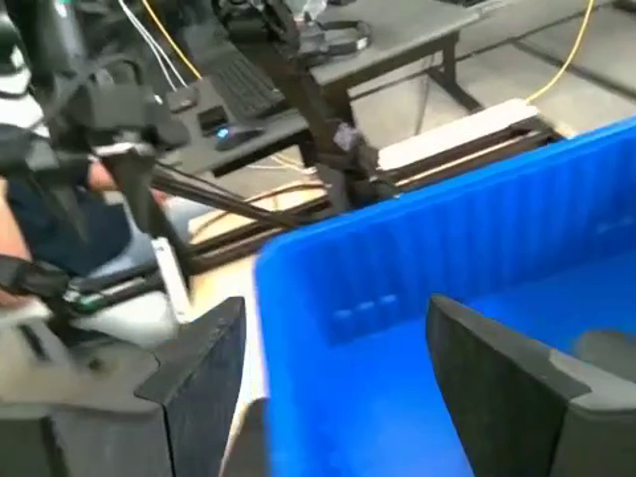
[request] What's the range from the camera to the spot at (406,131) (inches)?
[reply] 104.2 in
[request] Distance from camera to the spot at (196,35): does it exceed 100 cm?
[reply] yes
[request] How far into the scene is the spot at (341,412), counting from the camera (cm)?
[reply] 53.1 cm
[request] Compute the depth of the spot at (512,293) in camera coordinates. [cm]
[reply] 59.4 cm
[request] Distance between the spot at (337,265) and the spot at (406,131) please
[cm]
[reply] 229.5 cm
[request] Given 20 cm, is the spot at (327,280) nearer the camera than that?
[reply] no
